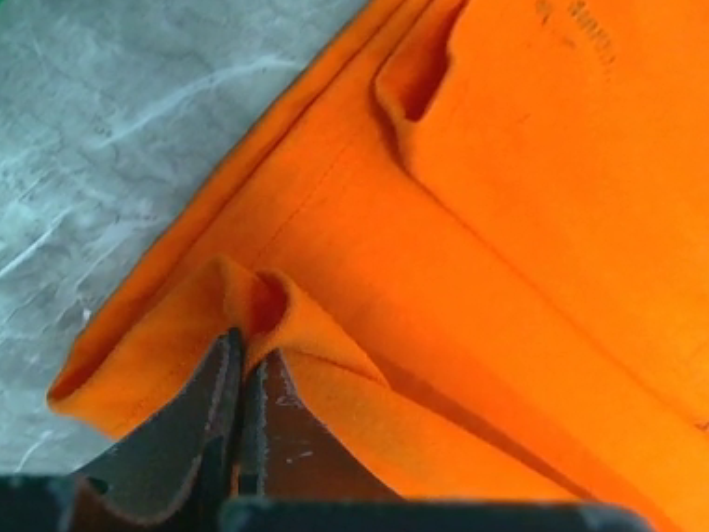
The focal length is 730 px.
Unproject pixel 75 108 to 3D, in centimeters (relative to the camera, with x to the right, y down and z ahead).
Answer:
(-6.2, -3.5, 15.6)

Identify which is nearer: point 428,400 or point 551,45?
point 551,45

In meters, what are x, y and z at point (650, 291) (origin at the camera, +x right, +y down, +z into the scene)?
(0.090, 0.008, 0.232)

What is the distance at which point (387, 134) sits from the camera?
0.590 feet

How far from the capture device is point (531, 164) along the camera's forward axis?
19.6 cm

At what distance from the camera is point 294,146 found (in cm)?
17.3

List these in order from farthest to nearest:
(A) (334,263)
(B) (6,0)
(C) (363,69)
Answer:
(A) (334,263) → (C) (363,69) → (B) (6,0)

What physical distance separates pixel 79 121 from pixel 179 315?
0.051 meters

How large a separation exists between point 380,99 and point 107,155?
0.211 feet

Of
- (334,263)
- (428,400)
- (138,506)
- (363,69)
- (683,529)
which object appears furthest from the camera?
(683,529)

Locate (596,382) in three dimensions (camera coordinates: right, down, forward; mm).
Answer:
(78, 38, 244)

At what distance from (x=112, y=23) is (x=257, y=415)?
9.6 cm

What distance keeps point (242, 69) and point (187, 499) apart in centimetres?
11.7

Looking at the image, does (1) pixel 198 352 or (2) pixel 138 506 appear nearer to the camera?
(2) pixel 138 506

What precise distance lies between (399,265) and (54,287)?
3.50 inches

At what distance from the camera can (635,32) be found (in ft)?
0.626

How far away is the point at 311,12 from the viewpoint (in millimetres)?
165

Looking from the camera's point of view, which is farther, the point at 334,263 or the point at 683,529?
the point at 683,529

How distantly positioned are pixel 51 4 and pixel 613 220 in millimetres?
158

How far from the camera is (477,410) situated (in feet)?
0.765

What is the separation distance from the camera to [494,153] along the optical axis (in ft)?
0.626

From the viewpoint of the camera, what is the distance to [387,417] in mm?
171

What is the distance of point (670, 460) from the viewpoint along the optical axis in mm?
276
